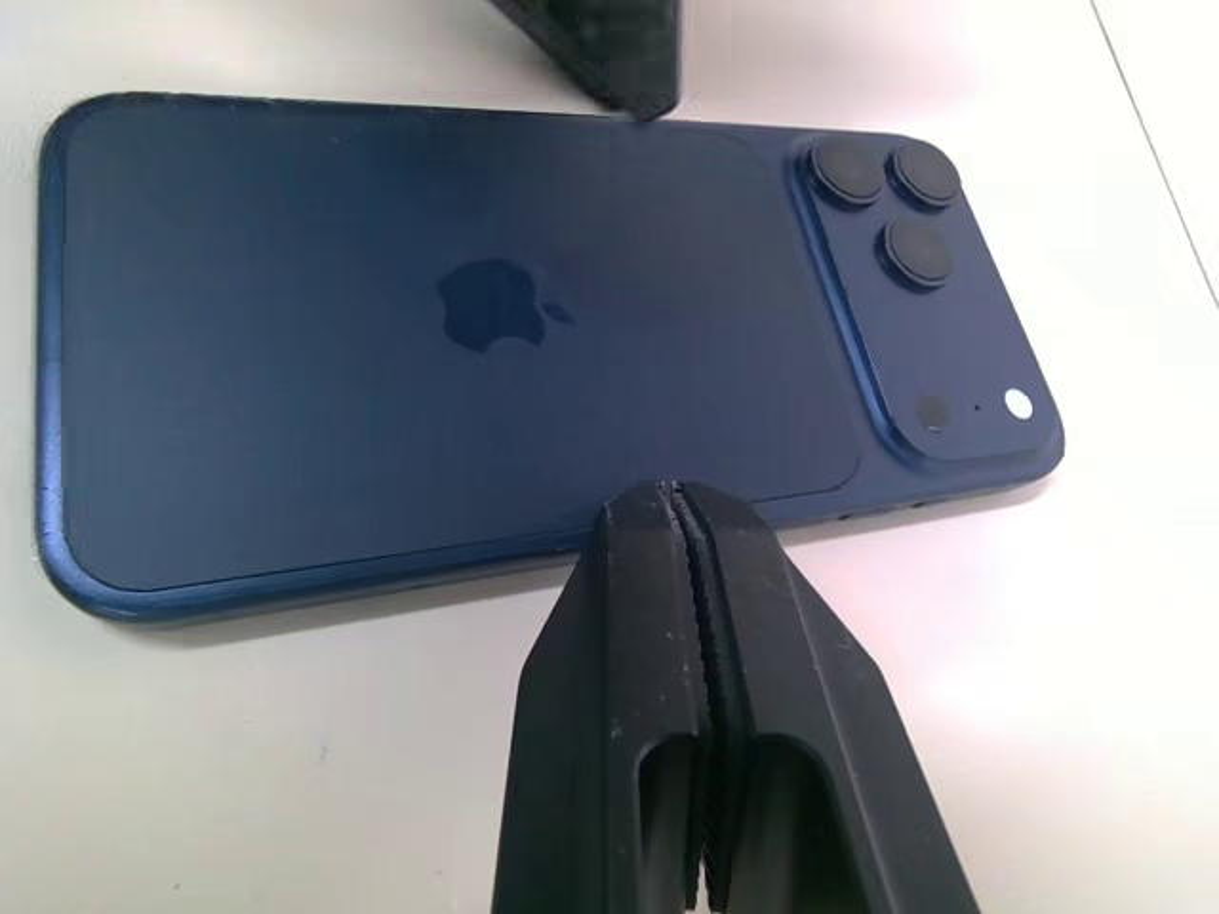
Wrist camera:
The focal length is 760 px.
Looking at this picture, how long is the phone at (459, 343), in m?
Measured along its longest side, the phone at (459, 343) is about 0.162 meters.

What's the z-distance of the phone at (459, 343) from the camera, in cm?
In this image, the depth of the phone at (459, 343) is roughly 10.4 centimeters.

